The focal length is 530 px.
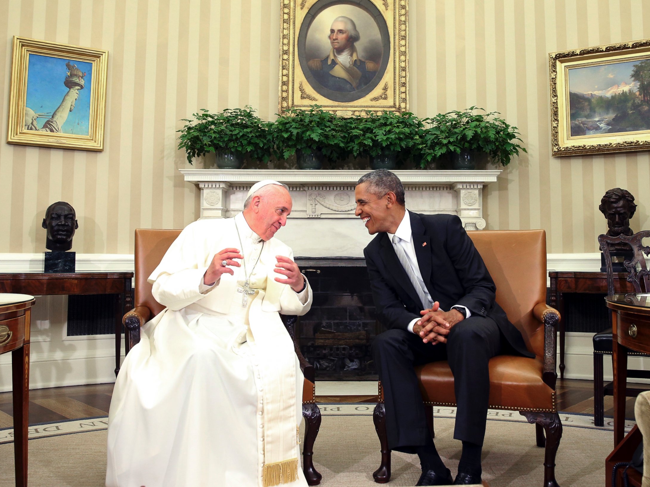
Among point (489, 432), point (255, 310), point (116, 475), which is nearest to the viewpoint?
point (116, 475)

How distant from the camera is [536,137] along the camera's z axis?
473cm

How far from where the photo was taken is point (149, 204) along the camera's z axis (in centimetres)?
482

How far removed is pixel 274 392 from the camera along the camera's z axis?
7.11 ft

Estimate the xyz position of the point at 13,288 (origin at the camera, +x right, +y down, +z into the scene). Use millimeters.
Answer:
(-2200, 322, 3818)

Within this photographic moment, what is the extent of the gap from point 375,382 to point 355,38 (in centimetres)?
314

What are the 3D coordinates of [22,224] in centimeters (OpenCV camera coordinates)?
(-256, -16, 457)

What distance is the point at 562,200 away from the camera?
4.65 meters

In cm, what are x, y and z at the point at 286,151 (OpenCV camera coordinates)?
(-32, -76, 435)

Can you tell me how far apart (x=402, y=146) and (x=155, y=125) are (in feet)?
7.37

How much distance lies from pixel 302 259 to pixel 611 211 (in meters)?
2.50

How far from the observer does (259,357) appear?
2.20 metres

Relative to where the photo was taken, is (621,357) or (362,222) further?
(362,222)

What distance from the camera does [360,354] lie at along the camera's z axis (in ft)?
14.6

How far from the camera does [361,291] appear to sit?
4.53m

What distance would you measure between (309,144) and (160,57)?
1.69 meters

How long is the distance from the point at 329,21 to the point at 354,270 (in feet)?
7.72

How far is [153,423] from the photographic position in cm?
206

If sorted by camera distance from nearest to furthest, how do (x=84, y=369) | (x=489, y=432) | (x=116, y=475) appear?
1. (x=116, y=475)
2. (x=489, y=432)
3. (x=84, y=369)

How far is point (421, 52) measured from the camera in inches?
194

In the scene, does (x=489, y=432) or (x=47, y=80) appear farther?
(x=47, y=80)

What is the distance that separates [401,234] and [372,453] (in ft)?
3.78

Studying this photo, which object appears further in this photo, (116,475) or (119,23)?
(119,23)
